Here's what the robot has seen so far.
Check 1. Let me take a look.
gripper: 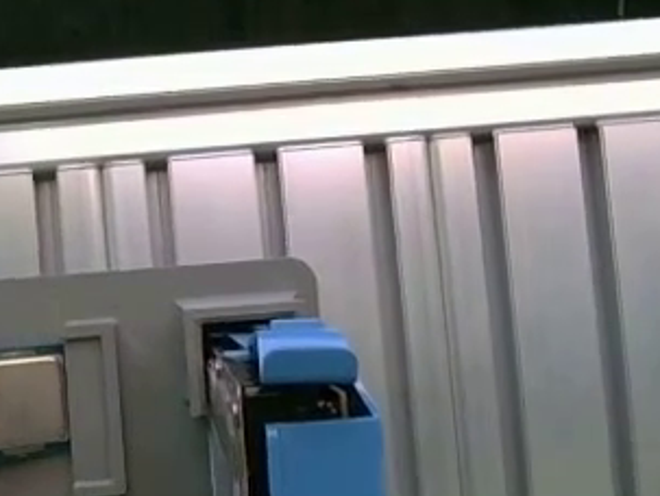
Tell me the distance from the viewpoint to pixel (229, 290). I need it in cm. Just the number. 29.8
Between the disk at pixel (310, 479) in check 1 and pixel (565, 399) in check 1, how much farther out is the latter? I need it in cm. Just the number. 17.4
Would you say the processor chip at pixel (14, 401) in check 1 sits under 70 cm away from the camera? yes
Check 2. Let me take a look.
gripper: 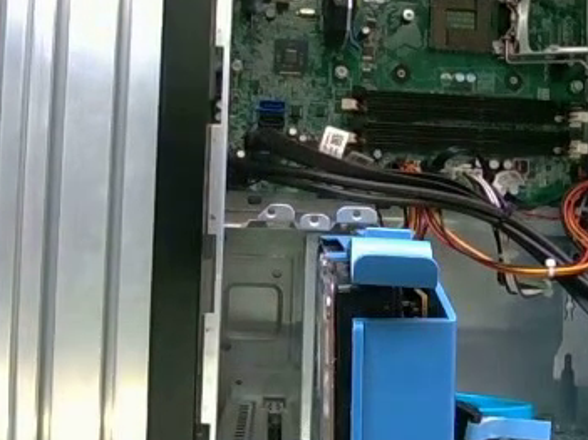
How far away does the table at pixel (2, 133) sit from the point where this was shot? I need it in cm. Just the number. 43.3
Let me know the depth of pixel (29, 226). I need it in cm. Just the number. 43.3
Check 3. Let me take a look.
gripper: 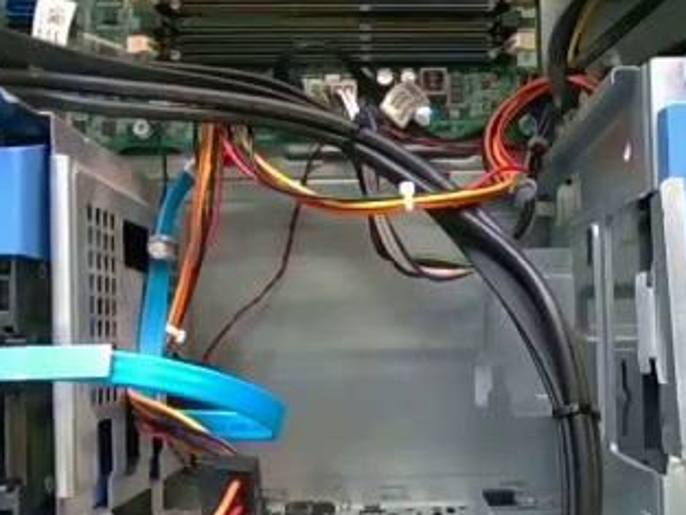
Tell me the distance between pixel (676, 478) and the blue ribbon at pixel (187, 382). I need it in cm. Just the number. 12.0
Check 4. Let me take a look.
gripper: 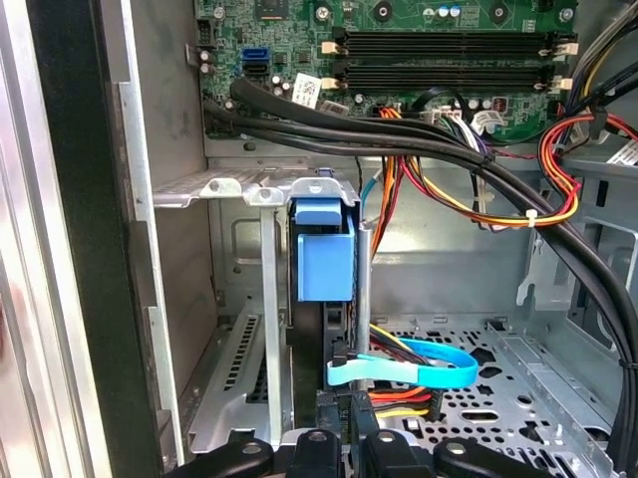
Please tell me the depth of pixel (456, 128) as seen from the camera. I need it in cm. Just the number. 23.7
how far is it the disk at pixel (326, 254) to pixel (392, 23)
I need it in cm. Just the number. 18.4
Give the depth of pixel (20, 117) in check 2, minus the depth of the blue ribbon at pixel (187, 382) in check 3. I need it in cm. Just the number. 22.5
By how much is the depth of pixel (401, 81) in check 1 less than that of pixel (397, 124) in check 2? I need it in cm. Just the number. 9.7
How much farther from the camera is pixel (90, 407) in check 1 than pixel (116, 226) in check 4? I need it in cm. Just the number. 15.3
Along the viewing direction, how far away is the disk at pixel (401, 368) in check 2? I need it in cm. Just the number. 12.4
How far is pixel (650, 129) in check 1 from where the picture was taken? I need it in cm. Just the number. 33.3
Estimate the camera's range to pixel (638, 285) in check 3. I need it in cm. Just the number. 20.2
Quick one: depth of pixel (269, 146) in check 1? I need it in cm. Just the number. 31.0
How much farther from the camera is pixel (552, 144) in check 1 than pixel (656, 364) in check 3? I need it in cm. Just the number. 13.0
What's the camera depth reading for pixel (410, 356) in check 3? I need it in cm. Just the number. 36.9
